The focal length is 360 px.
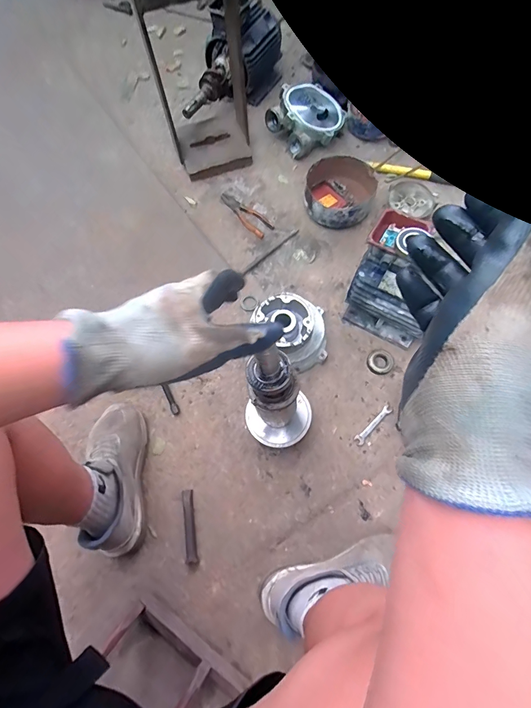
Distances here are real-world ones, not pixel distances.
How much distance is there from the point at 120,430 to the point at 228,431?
0.230 metres

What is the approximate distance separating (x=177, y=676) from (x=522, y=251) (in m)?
0.851

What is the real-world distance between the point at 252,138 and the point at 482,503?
1.251 meters

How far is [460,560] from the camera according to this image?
0.150m

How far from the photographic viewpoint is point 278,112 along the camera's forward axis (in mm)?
1078

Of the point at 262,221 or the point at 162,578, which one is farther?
the point at 262,221

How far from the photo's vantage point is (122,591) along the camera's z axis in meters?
0.716

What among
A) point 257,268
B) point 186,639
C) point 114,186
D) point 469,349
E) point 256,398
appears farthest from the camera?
point 114,186

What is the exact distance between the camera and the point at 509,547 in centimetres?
14.2

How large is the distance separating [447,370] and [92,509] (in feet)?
2.100

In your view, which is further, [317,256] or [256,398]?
[317,256]

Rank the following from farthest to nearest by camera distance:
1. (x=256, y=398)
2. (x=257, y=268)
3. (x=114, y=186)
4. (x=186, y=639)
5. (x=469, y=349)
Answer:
(x=114, y=186), (x=257, y=268), (x=186, y=639), (x=256, y=398), (x=469, y=349)

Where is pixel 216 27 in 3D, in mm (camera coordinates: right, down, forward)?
(-141, -942, 1053)

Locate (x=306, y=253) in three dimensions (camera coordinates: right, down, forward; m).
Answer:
(0.114, -0.276, 1.005)

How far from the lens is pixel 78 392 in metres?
0.246

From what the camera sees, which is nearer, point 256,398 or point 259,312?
point 256,398

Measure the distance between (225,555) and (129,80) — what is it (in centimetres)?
149.6

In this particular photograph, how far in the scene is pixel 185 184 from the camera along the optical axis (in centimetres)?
108.8

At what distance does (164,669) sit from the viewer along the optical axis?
666 millimetres

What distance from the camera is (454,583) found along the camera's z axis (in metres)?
0.150

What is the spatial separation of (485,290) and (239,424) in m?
0.723

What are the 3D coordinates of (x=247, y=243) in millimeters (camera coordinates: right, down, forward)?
(-51, -310, 1021)

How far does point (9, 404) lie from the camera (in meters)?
0.231
